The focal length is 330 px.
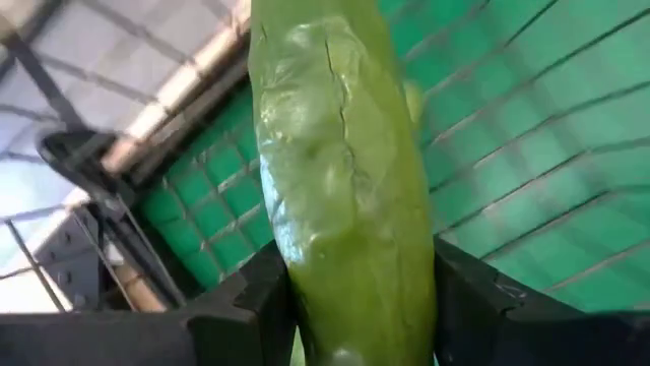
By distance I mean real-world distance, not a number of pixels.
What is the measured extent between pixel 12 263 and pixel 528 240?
36.4 centimetres

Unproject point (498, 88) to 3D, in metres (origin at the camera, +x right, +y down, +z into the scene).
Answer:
(0.099, -0.057, 0.190)

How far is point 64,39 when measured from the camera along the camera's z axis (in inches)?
9.76

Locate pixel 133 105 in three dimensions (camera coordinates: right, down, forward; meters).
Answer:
(-0.137, -0.057, 0.229)

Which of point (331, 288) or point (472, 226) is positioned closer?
point (331, 288)

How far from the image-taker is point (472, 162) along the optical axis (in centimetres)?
19.6

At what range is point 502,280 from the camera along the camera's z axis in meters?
0.071

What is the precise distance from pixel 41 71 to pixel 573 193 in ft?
1.255

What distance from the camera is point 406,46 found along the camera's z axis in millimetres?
198

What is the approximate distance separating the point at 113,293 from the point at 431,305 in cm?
24.0

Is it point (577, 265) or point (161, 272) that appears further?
point (161, 272)

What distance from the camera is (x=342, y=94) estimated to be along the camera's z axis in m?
0.079

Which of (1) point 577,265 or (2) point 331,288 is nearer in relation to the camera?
(2) point 331,288

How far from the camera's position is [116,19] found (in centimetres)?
23.4

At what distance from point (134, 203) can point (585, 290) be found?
29.2 cm

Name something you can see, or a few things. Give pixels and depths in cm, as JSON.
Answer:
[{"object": "cucumber", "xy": [345, 193], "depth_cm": 7.6}]

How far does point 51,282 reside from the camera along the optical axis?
24.1cm

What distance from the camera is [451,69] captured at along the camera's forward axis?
19.4 centimetres
